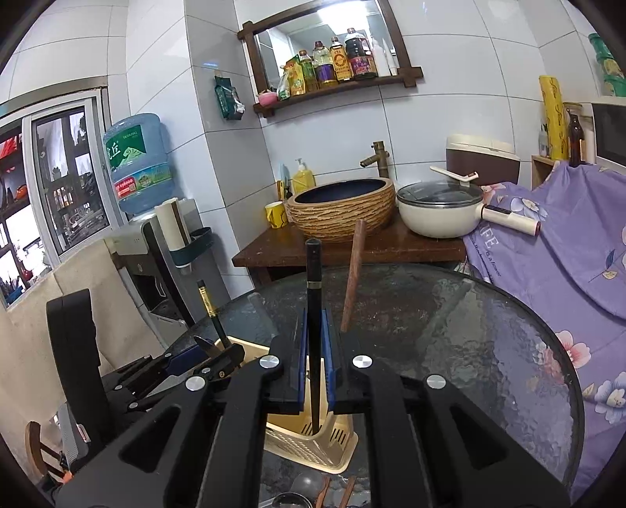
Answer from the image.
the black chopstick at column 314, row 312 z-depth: 0.11 metres
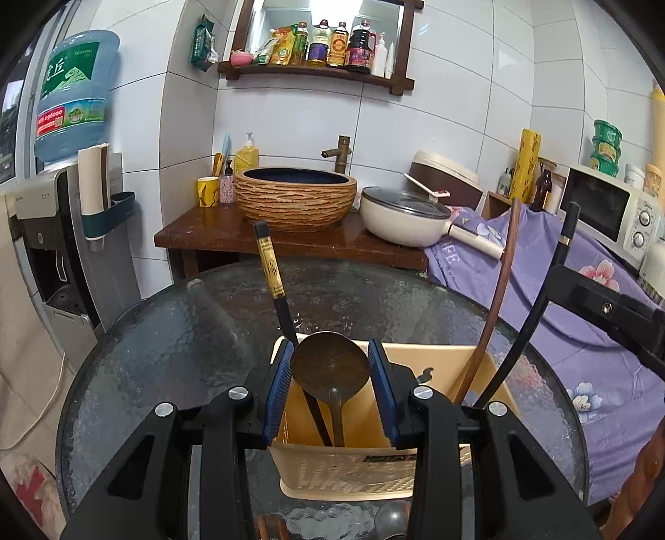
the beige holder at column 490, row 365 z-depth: 0.14 metres
